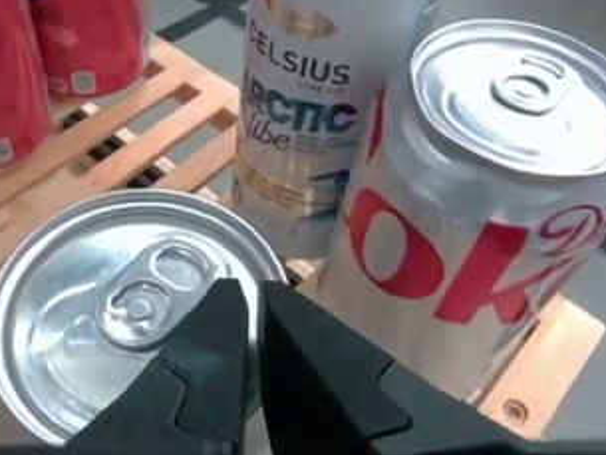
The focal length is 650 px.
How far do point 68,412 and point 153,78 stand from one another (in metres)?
0.253

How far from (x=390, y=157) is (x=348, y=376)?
93mm

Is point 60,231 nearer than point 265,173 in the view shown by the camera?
Yes

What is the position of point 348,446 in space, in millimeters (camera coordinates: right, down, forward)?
(4, 21, 64)

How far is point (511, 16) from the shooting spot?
2.171 meters

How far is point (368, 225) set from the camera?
0.174m

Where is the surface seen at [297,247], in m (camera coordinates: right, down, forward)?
(-0.003, 0.008, 0.258)

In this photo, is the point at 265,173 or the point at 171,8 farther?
the point at 171,8

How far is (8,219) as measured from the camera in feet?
0.869

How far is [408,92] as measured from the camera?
0.158m

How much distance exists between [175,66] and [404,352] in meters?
0.208

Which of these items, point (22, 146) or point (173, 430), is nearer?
point (173, 430)

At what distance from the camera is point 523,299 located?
6.75 inches

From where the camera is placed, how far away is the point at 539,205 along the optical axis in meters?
0.147

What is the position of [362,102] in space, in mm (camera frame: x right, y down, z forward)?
(17, -38, 200)

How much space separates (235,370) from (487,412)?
0.187 metres

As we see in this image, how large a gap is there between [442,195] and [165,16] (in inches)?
80.01

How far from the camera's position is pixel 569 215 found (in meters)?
0.150

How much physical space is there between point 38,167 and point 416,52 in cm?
18.8

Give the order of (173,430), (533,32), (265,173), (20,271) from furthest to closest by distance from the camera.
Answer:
(265,173)
(533,32)
(20,271)
(173,430)

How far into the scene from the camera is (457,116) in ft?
0.502

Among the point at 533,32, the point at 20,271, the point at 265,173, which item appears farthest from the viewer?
the point at 265,173

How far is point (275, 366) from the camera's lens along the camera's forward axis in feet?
0.298
